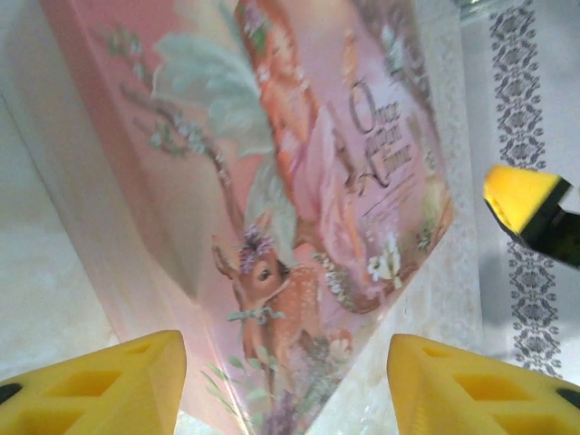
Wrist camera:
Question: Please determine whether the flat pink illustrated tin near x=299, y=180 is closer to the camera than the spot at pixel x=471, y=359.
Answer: no

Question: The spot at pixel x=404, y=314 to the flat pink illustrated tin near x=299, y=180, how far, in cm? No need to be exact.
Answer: They're about 32cm apart.

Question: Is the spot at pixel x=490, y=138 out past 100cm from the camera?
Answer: no

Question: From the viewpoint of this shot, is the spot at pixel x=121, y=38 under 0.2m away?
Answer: yes

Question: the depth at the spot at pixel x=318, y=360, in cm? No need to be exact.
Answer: Looks like 15cm.

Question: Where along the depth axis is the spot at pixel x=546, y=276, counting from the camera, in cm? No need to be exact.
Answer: It's roughly 64cm from the lens.

